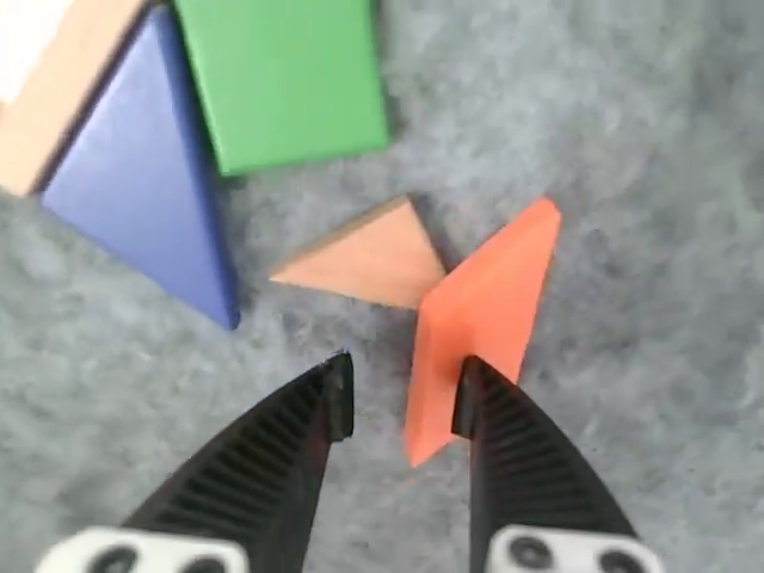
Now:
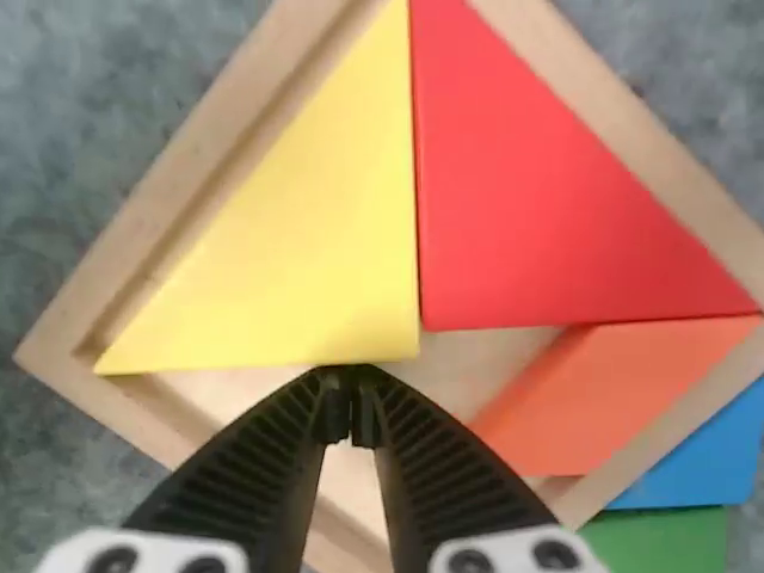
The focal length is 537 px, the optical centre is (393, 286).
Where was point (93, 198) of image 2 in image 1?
out of view
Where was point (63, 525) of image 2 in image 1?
out of view
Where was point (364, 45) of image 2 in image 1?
out of view
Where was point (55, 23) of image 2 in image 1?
out of view
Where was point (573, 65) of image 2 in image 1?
out of view
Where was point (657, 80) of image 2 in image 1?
out of view
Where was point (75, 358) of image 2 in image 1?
out of view
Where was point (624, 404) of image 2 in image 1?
out of view
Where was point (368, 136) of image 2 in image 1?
out of view
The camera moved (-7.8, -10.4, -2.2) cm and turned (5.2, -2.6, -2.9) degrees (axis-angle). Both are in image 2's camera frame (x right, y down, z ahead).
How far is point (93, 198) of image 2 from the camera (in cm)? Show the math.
Same point in image 1: out of view, so can't triangulate
Estimated depth ≈ 11.1 cm
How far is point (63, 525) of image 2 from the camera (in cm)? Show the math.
Same point in image 1: out of view, so can't triangulate
Estimated depth ≈ 13.2 cm
